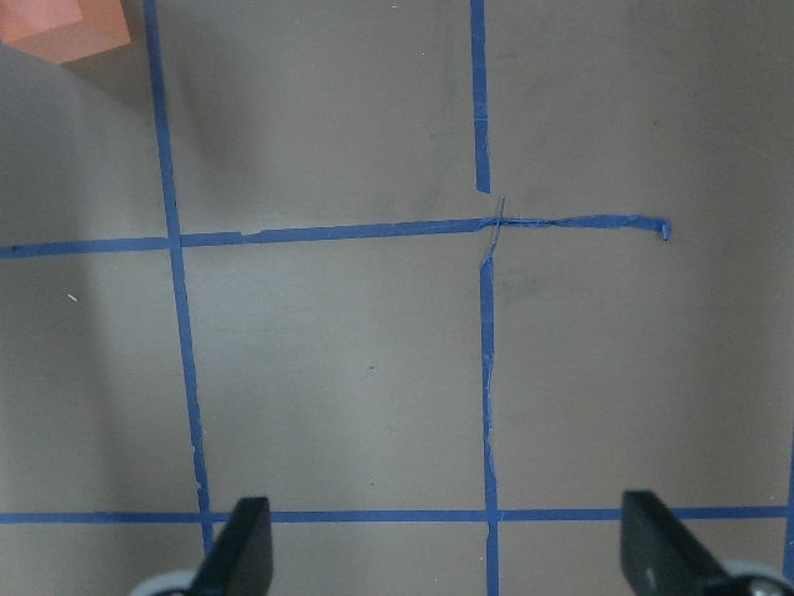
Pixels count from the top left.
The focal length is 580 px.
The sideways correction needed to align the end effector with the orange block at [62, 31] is 23.8 centimeters to the left.
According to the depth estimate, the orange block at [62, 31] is 38.0 centimeters from the camera.
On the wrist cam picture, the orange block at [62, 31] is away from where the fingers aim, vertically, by 21.2 centimeters up.
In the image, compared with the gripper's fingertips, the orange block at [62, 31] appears higher.
